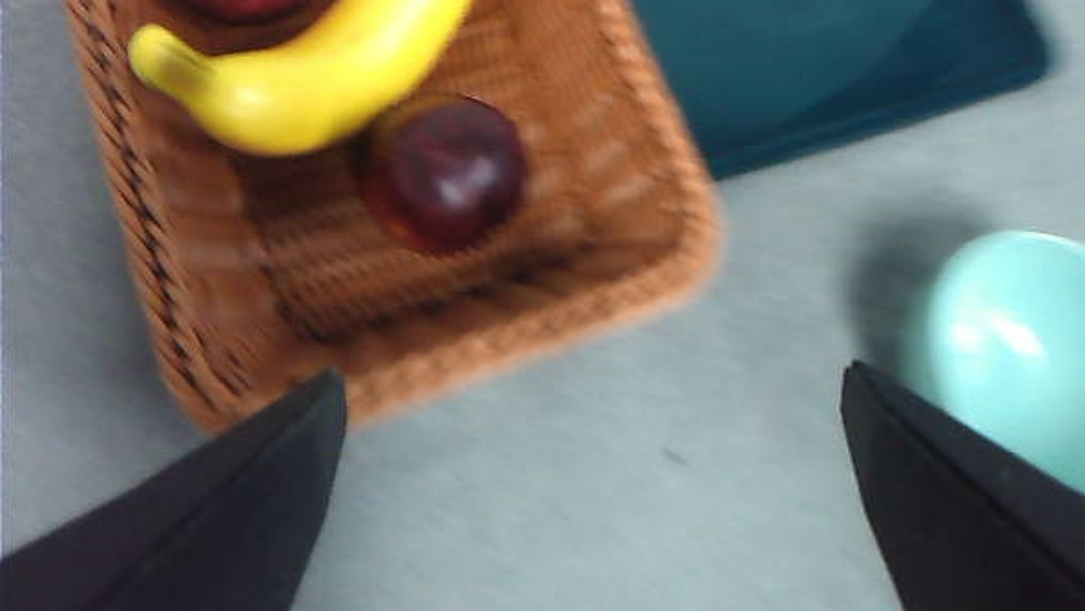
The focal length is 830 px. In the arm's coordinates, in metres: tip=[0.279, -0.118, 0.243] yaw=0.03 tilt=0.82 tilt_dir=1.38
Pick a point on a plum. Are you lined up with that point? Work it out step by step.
Plum: pixel (444, 172)
Going straight down, the gripper lands at: (470, 508)
Error right in the picture ≈ -0.023 m
Error up in the picture ≈ 0.102 m
Picture right, in the arm's axes = (cos(yaw), sin(yaw)) = (cos(0.03), sin(0.03)) = (1.000, 0.030)
Picture up, in the arm's axes = (-sin(yaw), cos(yaw)) = (-0.030, 1.000)
Move = error right * picture right + error up * picture up = -0.023 * (1.000, 0.030) + 0.102 * (-0.030, 1.000) = (-0.026, 0.101) m
Target = tip + move = (0.279, -0.118) + (-0.026, 0.101) = (0.253, -0.017) m
Length of the move = sqrt((-0.026)^2 + 0.101^2) = 0.104 m
Lined up (within 0.02 m)? 0.104 >= 0.02, so no
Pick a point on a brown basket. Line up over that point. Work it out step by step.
Brown basket: pixel (619, 119)
Going straight down, the gripper lands at: (470, 508)
Error right in the picture ≈ 0.046 m
Error up in the picture ≈ 0.144 m
Picture right, in the arm's axes = (cos(yaw), sin(yaw)) = (cos(0.03), sin(0.03)) = (1.000, 0.030)
Picture up, in the arm's axes = (-sin(yaw), cos(yaw)) = (-0.030, 1.000)
Move = error right * picture right + error up * picture up = 0.046 * (1.000, 0.030) + 0.144 * (-0.030, 1.000) = (0.042, 0.145) m
Target = tip + move = (0.279, -0.118) + (0.042, 0.145) = (0.321, 0.027) m
Length of the move = sqrt(0.042^2 + 0.145^2) = 0.151 m
Lined up before the move (within 0.02 m)? 0.151 >= 0.02, so no
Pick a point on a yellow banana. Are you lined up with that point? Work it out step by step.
Yellow banana: pixel (372, 8)
Going straight down, the gripper lands at: (470, 508)
Error right in the picture ≈ -0.054 m
Error up in the picture ≈ 0.174 m
Picture right, in the arm's axes = (cos(yaw), sin(yaw)) = (cos(0.03), sin(0.03)) = (1.000, 0.030)
Picture up, in the arm's axes = (-sin(yaw), cos(yaw)) = (-0.030, 1.000)
Move = error right * picture right + error up * picture up = -0.054 * (1.000, 0.030) + 0.174 * (-0.030, 1.000) = (-0.059, 0.172) m
Target = tip + move = (0.279, -0.118) + (-0.059, 0.172) = (0.220, 0.054) m
Length of the move = sqrt((-0.059)^2 + 0.172^2) = 0.182 m
Lined up (within 0.02 m)? 0.182 >= 0.02, so no
